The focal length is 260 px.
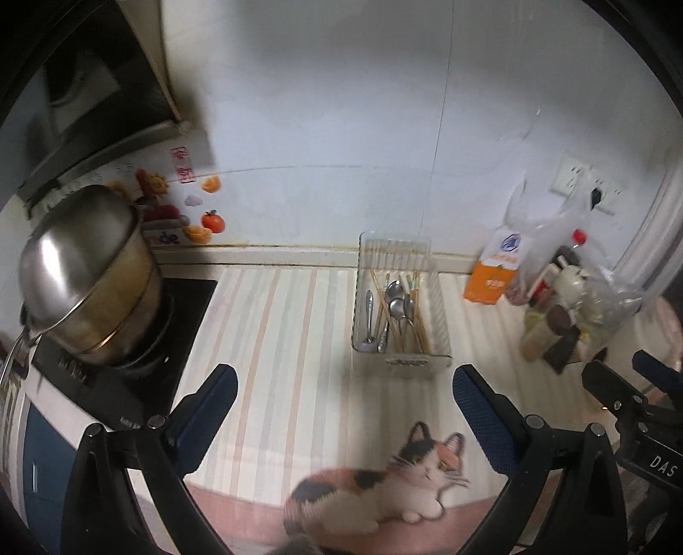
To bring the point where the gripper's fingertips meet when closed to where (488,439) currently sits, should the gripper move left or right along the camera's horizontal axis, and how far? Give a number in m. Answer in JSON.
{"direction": "right", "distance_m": 0.056}

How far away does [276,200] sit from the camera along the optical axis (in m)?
0.469

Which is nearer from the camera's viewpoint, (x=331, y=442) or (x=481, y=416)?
(x=481, y=416)

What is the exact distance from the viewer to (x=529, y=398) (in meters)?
0.367

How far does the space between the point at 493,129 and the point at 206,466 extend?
0.715 m

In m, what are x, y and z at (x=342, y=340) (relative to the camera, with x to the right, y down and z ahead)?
(-0.003, 0.088, 0.462)

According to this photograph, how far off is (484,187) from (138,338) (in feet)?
2.233

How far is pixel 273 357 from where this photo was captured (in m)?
0.436

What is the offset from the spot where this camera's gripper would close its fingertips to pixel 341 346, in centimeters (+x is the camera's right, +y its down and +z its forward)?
(-0.5, 6.2, 32.3)

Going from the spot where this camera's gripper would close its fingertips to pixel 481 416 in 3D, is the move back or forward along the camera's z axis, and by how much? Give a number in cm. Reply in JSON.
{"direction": "back", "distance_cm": 4.5}

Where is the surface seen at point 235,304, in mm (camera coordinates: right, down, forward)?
(-226, 27, 511)

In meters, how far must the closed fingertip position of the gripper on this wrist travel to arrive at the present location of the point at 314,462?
0.295

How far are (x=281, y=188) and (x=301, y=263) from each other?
180 mm

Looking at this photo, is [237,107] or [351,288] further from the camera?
[351,288]

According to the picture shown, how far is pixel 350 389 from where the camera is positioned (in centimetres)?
40.1

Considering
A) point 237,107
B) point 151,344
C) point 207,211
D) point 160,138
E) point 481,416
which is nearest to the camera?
point 481,416

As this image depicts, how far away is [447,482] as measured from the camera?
0.964 ft

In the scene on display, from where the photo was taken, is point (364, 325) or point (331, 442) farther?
point (364, 325)

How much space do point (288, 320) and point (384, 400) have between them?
9.01 inches

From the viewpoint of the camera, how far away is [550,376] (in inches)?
15.30

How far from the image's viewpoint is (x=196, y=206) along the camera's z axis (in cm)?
48.0

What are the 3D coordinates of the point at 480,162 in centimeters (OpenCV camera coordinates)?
(23.8, -22.5, 37.1)

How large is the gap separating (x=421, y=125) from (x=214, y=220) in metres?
0.453

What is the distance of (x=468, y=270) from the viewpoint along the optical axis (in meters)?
0.551

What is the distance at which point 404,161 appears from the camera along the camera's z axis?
39.3cm

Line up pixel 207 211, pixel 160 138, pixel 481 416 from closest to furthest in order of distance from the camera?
pixel 481 416 < pixel 160 138 < pixel 207 211

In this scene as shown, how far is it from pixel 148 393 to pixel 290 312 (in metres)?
0.337
